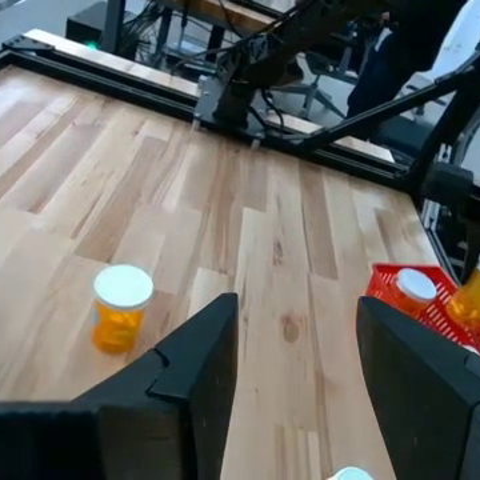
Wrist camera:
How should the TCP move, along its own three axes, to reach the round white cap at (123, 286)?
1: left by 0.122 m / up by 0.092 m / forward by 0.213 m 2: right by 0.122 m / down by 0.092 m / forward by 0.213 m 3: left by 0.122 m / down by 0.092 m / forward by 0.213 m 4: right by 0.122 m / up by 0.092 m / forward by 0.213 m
3: left by 0.122 m / down by 0.092 m / forward by 0.213 m
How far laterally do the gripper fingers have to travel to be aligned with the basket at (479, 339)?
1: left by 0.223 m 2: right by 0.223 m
2: right by 0.223 m
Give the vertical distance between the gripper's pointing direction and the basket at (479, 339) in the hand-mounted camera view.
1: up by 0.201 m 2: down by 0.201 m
2: down by 0.201 m
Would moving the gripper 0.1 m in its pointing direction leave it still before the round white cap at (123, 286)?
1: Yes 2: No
1: Yes
